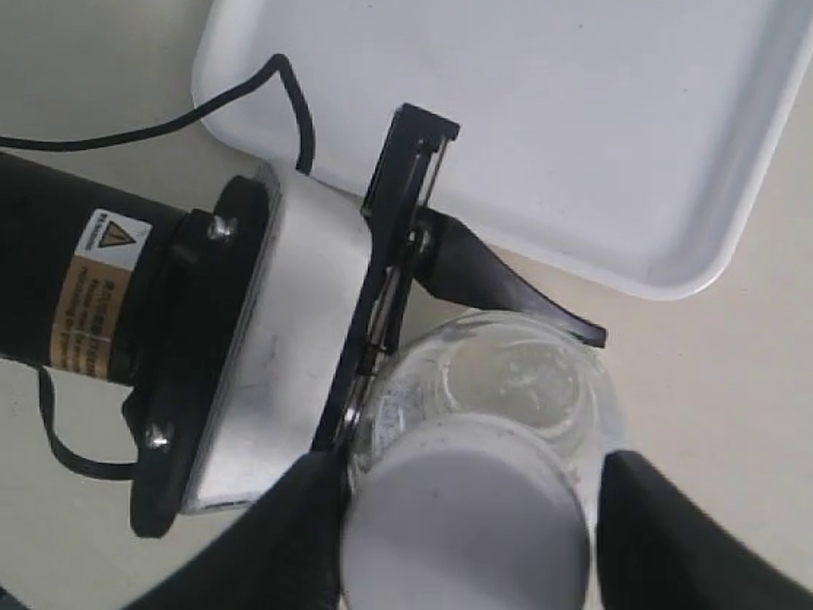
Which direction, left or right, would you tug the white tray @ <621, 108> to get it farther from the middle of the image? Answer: right
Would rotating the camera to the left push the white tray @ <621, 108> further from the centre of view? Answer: yes
